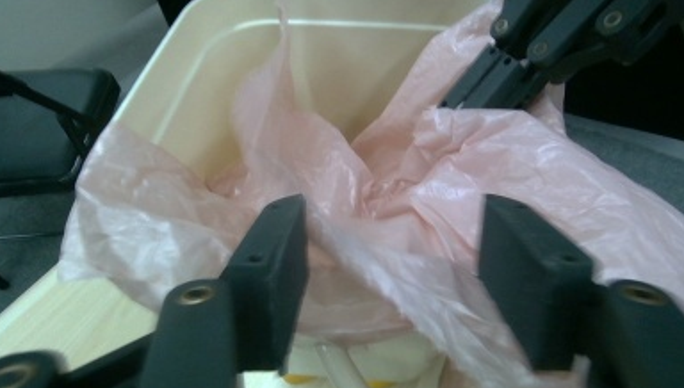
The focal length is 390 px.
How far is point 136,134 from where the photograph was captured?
16.0 centimetres

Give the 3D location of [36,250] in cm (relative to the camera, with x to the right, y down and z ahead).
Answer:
(-94.1, 17.3, 120.9)

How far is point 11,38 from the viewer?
4.281 feet

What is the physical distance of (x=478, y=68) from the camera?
172 mm

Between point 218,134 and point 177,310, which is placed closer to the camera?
point 177,310

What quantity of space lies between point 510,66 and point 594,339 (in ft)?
0.427

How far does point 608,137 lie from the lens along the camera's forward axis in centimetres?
147.2

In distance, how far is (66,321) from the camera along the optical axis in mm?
408

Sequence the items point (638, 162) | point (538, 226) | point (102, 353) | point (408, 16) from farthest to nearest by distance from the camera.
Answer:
point (638, 162)
point (102, 353)
point (408, 16)
point (538, 226)

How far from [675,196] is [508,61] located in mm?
1584

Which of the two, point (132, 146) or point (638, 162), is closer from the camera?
point (132, 146)

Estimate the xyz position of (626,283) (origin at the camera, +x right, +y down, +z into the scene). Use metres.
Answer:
(0.048, 0.015, 0.063)

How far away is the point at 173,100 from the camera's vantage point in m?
0.188

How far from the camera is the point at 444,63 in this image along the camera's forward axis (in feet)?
0.642

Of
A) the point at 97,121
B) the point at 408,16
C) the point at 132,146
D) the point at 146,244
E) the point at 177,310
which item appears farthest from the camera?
the point at 97,121

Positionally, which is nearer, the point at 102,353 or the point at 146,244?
the point at 146,244

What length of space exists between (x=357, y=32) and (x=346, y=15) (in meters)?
0.012

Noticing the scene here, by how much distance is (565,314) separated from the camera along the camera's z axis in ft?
0.218

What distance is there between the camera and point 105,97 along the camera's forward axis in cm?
101.3

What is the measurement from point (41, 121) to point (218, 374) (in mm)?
1132

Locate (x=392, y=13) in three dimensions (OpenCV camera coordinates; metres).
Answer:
(0.029, -0.103, 0.219)

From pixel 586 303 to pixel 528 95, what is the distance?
0.399 ft
